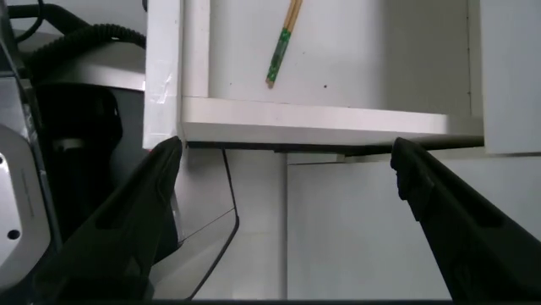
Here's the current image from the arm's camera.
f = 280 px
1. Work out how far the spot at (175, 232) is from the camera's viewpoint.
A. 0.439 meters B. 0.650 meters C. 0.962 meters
A. 0.439 meters
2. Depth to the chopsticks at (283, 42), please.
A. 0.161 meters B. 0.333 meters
B. 0.333 meters
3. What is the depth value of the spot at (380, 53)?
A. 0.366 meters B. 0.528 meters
A. 0.366 meters
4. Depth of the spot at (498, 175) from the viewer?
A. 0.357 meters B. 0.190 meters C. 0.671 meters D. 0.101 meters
B. 0.190 meters
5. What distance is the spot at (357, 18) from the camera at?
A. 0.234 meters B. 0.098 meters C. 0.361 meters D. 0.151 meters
C. 0.361 meters
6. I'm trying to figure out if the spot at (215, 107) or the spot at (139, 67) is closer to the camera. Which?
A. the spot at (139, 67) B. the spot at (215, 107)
B. the spot at (215, 107)
